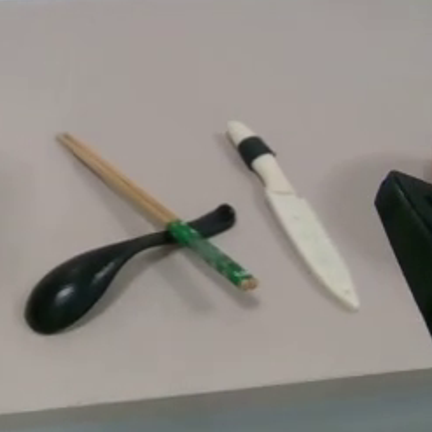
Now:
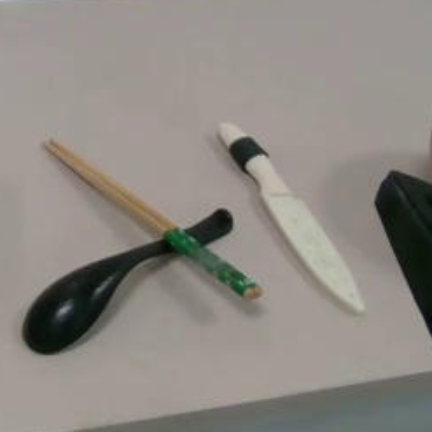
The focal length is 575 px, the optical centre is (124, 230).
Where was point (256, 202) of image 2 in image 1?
[260, 198]
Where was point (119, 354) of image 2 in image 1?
[116, 337]
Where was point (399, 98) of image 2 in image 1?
[411, 104]
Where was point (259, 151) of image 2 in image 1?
[266, 150]
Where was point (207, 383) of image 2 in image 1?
[199, 369]
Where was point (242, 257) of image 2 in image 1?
[241, 251]
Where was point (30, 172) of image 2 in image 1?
[42, 161]
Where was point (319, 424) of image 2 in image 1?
[309, 416]
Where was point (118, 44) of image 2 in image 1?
[135, 42]
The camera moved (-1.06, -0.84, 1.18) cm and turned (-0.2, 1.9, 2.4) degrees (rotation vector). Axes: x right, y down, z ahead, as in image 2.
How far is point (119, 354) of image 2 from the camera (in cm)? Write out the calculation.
Match in image 1: (116, 337)
Lens distortion: small
Without the rotation = (116, 337) rotated by (0.2, -1.9, -2.4) degrees = (101, 336)
Shift in x = 101 - 119 = -18 px
Pixels from centre = 101 - 124 = -23 px
Depth = (focal length · move right - pixels from centre · move ahead) / shift = (575 · (-1.06) - (-23) · 1.18) / (-18) = (-609.5 - (-27.14)) / (-18) = -582.36 / (-18) = 32.4 cm
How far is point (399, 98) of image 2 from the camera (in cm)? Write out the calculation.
Match in image 1: (411, 104)
Lens distortion: small
Without the rotation = (411, 104) rotated by (0.2, -1.9, -2.4) degrees = (382, 93)
Shift in x = 382 - 399 = -17 px
Pixels from centre = 382 - 124 = 258 px
Depth = (focal length · move right - pixels from centre · move ahead) / shift = (575 · (-1.06) - 258 · 1.18) / (-17) = (-609.5 - 304.44) / (-17) = -913.94 / (-17) = 53.8 cm
